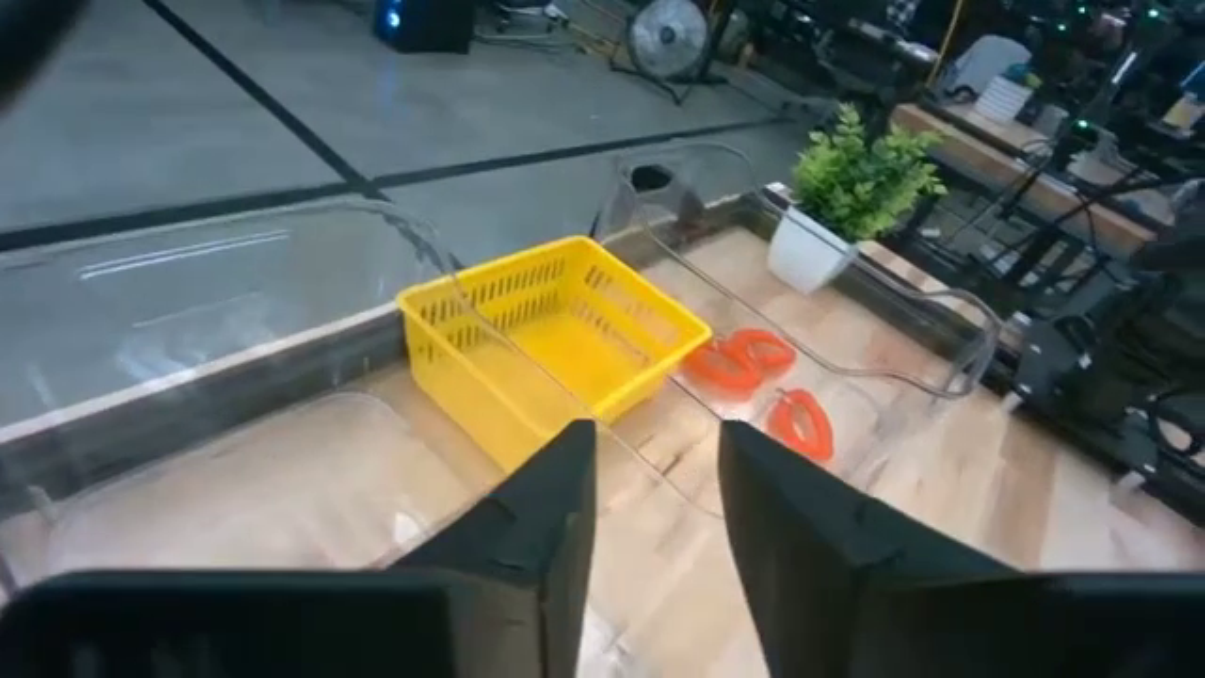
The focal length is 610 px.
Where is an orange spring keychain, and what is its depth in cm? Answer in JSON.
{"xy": [797, 402], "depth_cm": 44.5}
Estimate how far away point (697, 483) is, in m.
0.36
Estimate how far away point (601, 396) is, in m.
0.39
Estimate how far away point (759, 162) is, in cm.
375.7
